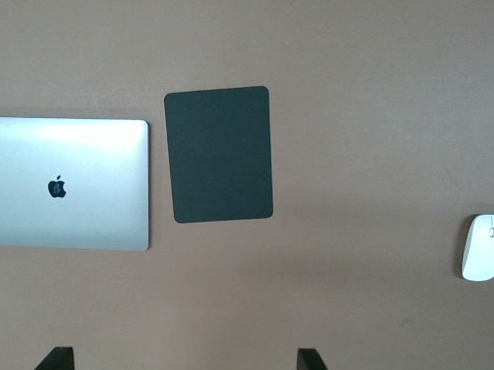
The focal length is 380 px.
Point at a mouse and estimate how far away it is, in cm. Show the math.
Position in the image: (485, 245)
Edges: (479, 281), (491, 215)
Apparent size = sqrt((491 - 479)**2 + (281 - 215)**2) = 67 px
Physical size ~ 11.2 cm
Depth = focal length * physical size / apparent size = 380 * 11.2 / 67 = 63.5 cm
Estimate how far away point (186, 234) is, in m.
0.636
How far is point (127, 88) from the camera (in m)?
0.593
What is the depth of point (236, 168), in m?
0.612
